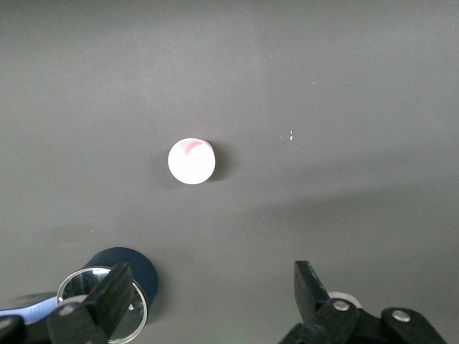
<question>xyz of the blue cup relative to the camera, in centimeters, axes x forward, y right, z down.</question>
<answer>(54.9, -17.2, 19.4)</answer>
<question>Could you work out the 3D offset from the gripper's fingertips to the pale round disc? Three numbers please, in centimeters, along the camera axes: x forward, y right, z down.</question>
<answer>(32.8, -6.0, -8.6)</answer>
